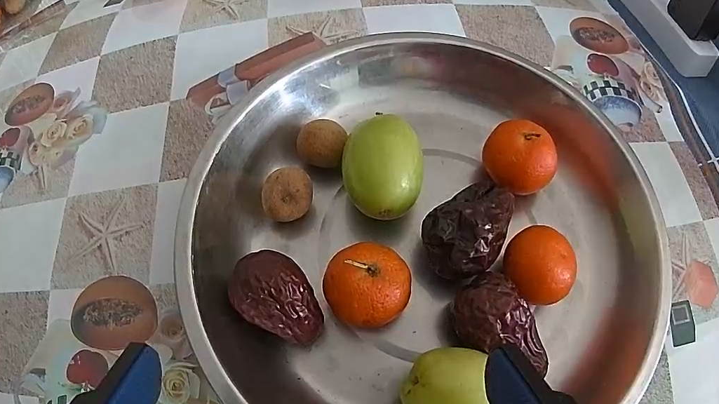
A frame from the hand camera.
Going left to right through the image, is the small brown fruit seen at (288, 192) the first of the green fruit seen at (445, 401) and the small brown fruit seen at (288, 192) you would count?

yes

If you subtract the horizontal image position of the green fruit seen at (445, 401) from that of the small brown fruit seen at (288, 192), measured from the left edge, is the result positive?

no

